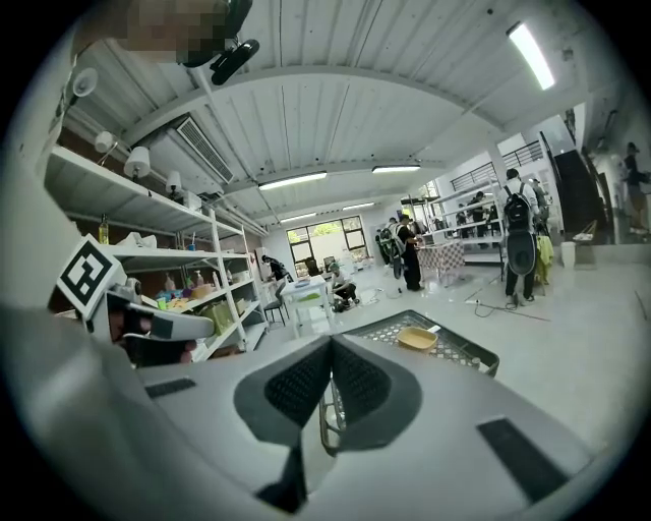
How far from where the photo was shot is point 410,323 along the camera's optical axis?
0.765m

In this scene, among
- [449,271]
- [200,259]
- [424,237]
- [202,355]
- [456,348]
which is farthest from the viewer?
[424,237]

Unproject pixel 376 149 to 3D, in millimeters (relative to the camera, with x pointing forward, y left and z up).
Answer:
(2564, -913, 2139)

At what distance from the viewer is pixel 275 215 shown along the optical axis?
14.458ft

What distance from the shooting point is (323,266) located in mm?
4999

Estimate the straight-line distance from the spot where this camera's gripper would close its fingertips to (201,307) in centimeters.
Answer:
185.9

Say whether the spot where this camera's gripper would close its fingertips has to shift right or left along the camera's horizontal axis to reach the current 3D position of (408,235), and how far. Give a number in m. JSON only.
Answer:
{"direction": "right", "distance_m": 1.398}

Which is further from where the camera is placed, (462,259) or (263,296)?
(263,296)

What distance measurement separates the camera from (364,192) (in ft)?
15.514

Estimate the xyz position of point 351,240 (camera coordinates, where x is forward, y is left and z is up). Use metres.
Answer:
(5.128, -0.722, 0.604)

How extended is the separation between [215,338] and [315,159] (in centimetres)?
307.2

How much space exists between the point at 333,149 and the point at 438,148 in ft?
8.138

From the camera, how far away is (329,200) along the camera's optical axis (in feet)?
15.060

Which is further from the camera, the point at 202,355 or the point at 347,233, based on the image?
the point at 347,233

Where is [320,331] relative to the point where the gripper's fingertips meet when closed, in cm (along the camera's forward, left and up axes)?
(213.5, 13.4, -107.2)

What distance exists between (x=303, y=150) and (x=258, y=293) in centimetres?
260.4

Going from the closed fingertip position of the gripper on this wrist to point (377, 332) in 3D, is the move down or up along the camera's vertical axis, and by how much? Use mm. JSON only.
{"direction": "down", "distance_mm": 352}

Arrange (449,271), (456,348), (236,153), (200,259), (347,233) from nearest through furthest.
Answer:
(456,348) → (200,259) → (236,153) → (449,271) → (347,233)

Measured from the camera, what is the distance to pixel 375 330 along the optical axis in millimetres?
801

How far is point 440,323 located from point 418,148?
3404 millimetres

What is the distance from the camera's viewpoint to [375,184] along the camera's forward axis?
431.7 centimetres

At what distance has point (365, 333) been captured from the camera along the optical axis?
2.614 ft

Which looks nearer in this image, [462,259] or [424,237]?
[462,259]

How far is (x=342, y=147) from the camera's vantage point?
7.754 feet

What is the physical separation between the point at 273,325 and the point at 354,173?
382.6 cm

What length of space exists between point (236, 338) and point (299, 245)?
3.550 metres

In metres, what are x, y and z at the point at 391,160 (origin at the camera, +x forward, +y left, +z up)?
(3.069, -1.412, 2.276)
